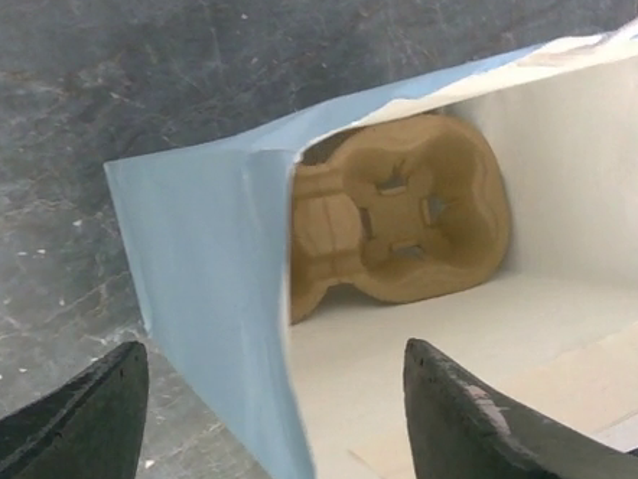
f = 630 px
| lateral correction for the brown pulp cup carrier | right |
